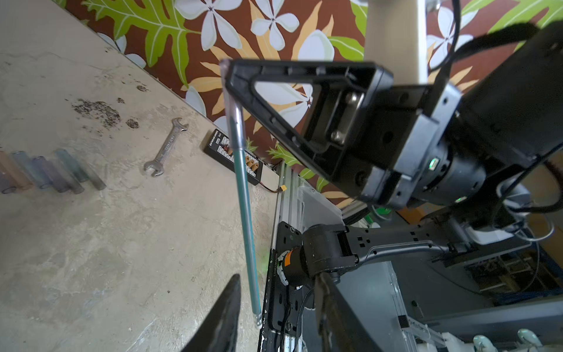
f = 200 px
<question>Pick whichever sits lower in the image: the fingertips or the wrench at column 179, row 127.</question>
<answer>The fingertips.</answer>
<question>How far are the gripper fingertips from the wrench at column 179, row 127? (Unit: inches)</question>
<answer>15.7 inches.</answer>
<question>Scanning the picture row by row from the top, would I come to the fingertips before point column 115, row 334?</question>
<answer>Yes.</answer>
